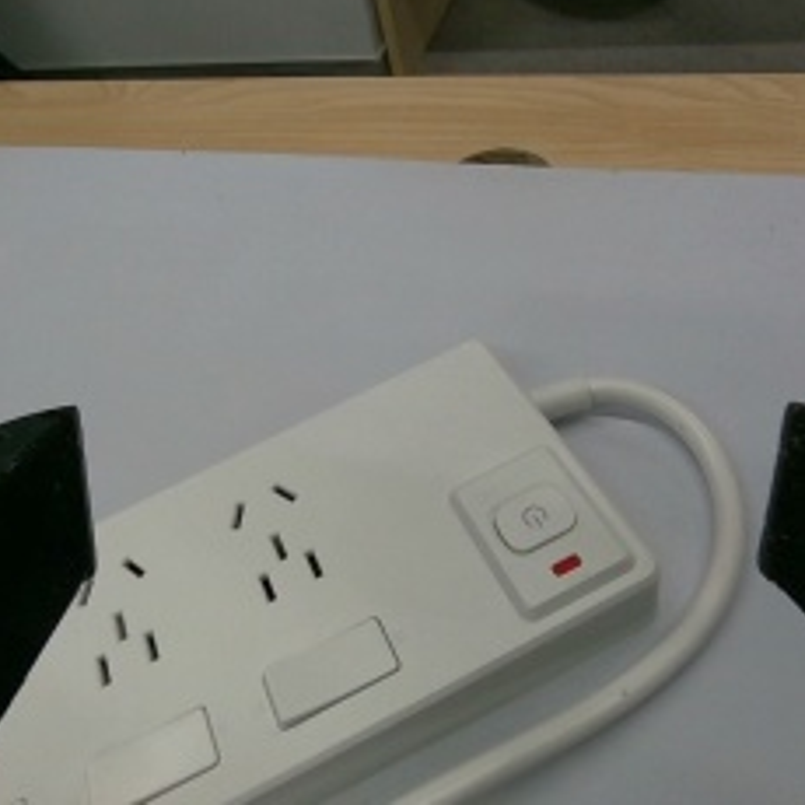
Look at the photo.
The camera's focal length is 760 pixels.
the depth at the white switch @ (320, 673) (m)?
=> around 0.170 meters
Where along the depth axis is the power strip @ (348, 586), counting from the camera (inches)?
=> around 7.2 inches
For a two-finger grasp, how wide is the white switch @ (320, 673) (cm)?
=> around 1.3 centimeters
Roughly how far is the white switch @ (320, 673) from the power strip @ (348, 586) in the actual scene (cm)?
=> around 2.1 centimeters
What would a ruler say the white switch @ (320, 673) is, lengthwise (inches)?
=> around 1.1 inches
